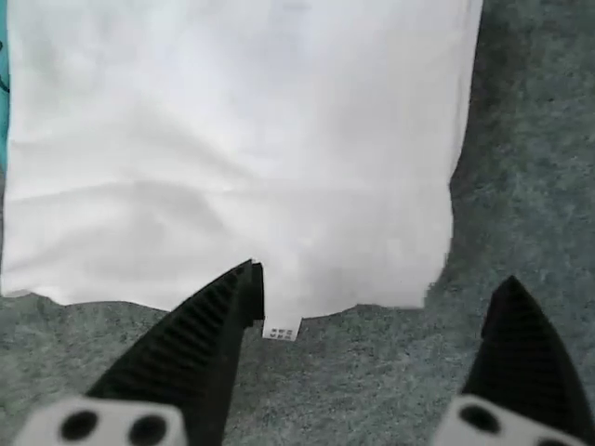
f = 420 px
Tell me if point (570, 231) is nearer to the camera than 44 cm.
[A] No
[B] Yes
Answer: [B] Yes
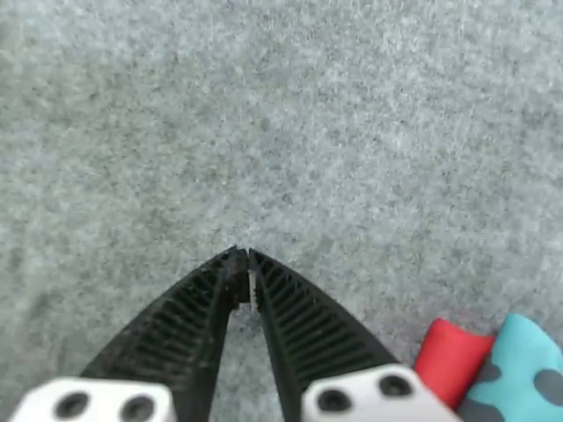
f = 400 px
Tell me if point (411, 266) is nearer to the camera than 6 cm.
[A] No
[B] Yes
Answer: [A] No
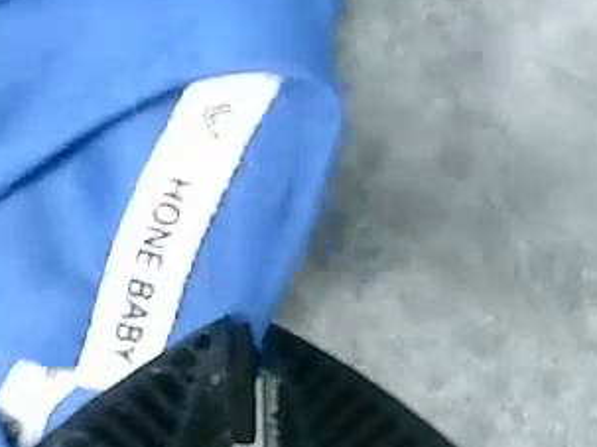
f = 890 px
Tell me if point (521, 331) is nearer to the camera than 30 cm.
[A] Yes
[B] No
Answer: [A] Yes
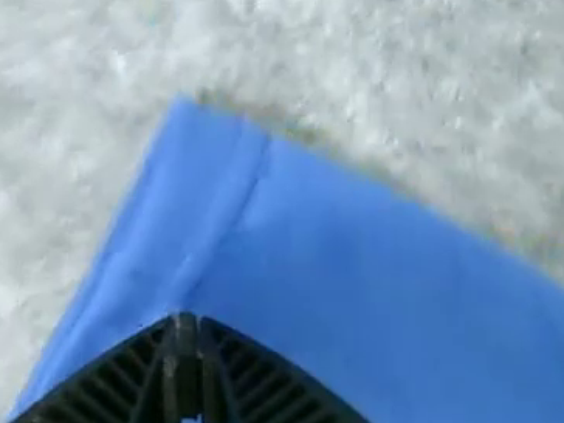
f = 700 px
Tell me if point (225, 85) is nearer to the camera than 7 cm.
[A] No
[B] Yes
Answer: [A] No
